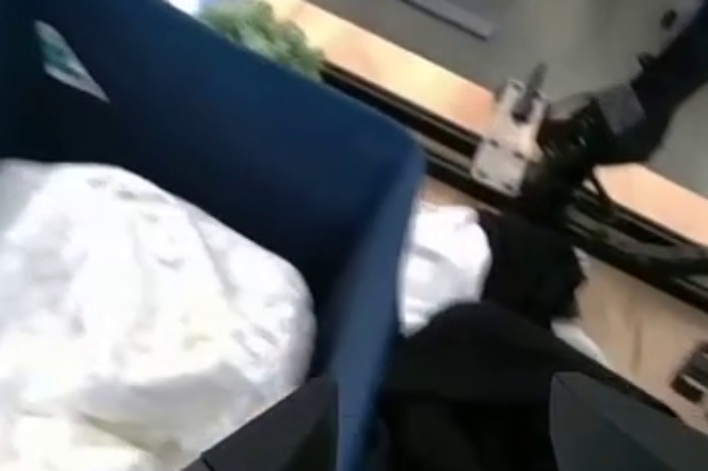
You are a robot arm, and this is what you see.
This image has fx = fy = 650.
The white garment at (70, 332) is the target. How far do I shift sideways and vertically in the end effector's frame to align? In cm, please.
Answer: 17.0 centimeters to the left, 8.0 centimeters down
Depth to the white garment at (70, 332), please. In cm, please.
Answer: roughly 33.2 centimeters
